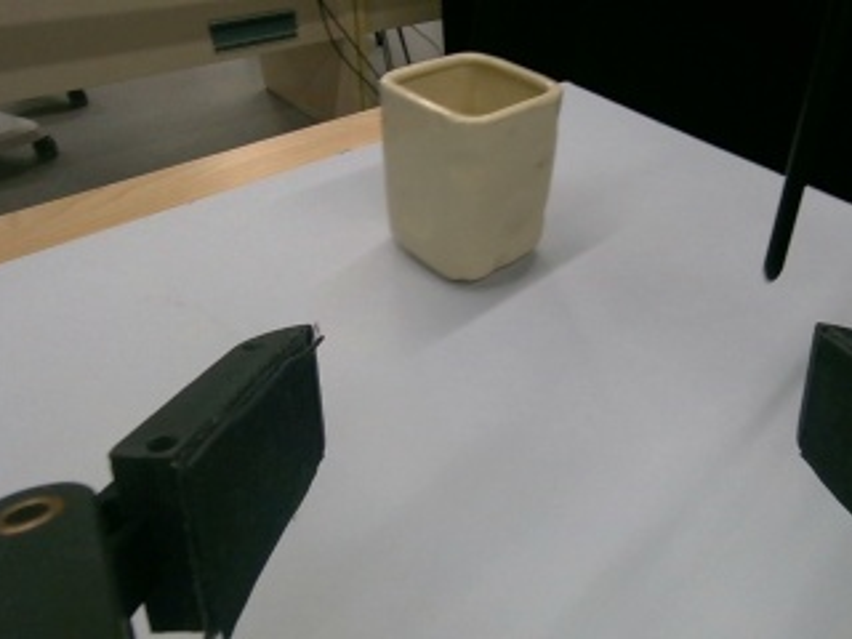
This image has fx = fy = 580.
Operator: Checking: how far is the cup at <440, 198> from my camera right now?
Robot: 31.3cm
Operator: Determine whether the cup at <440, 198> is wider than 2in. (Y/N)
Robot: Y
